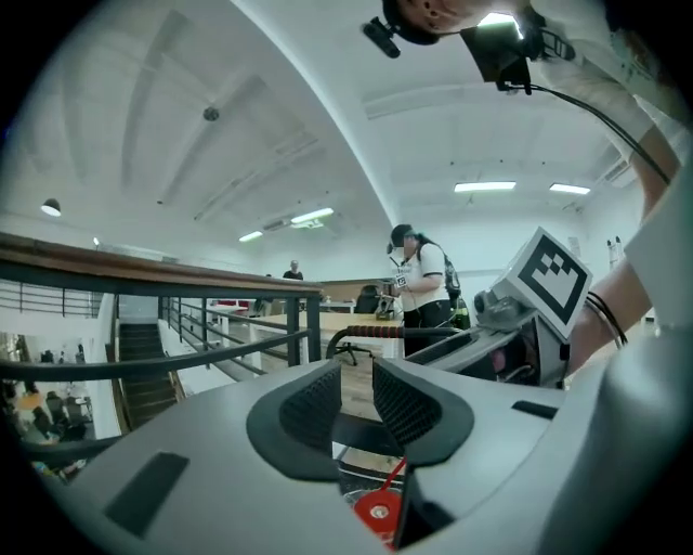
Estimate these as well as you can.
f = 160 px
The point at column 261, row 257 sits 21 ft from the camera.
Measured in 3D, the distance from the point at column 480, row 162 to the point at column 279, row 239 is 21 ft.
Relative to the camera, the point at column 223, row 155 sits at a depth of 7 ft.
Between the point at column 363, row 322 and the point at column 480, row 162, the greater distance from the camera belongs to the point at column 480, row 162.
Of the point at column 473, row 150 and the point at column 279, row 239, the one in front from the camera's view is the point at column 473, row 150.
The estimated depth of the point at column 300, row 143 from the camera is 7 ft.
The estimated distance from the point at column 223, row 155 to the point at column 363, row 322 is 12 ft.
